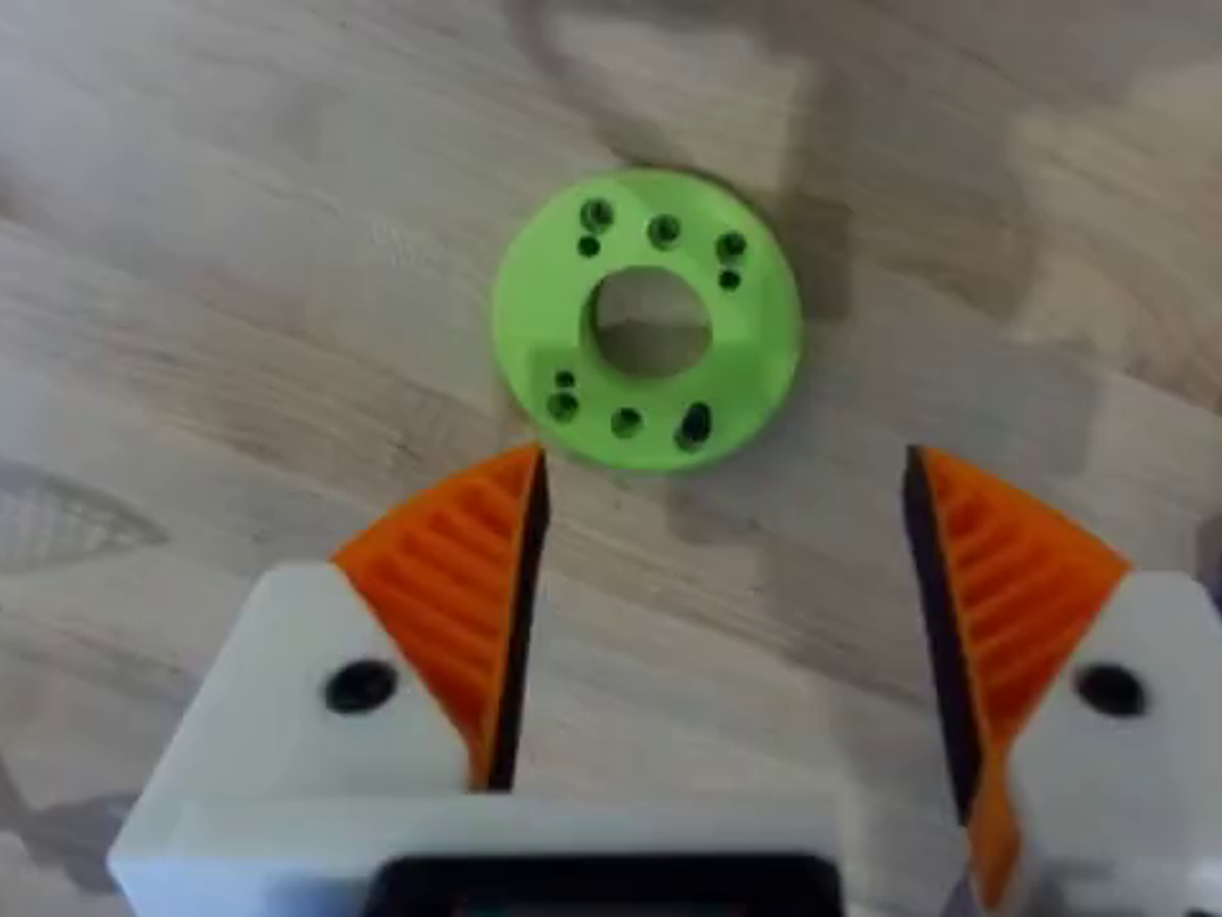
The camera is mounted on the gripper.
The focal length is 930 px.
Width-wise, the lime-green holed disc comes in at 87 mm.
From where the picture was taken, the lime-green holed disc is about 253 mm away.
